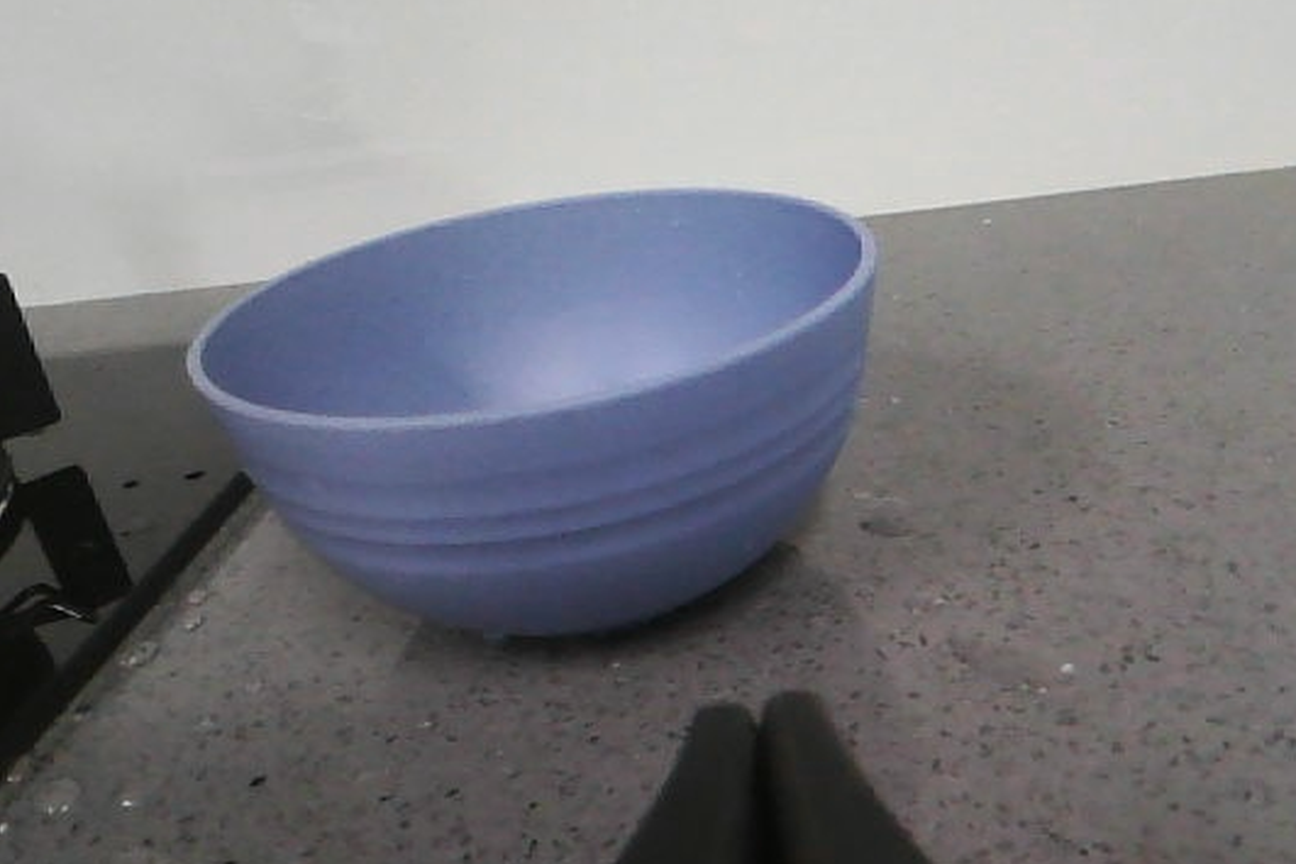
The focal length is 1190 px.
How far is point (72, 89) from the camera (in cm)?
53.8
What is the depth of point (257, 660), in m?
0.278
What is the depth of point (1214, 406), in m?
0.339
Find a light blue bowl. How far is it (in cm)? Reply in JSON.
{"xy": [538, 416], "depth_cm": 19.9}
